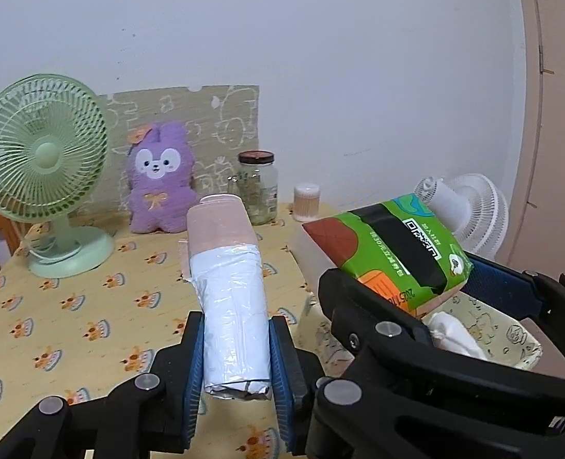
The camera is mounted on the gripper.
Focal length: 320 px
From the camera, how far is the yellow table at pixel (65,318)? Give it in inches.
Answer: Estimated at 13.4 inches.
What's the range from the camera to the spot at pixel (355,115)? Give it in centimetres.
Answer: Maybe 74.5 centimetres.
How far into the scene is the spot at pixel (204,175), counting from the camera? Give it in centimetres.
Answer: Roughly 68.8 centimetres from the viewpoint.
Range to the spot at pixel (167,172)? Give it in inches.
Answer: Roughly 22.2 inches from the viewpoint.
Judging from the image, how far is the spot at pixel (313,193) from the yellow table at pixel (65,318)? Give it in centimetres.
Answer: Around 50.3 centimetres.
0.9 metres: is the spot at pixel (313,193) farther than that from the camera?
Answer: No.
